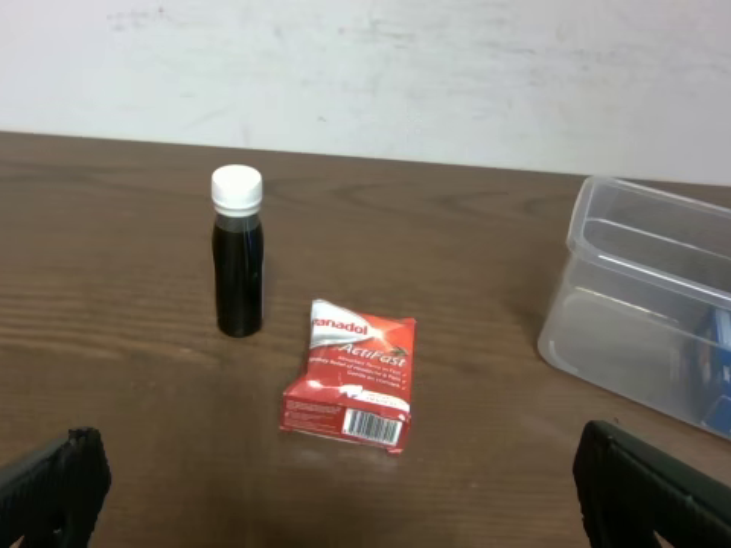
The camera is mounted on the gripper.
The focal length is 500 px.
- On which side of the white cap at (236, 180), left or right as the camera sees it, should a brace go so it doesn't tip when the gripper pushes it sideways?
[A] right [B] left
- [B] left
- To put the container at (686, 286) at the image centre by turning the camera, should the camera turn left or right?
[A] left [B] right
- [B] right
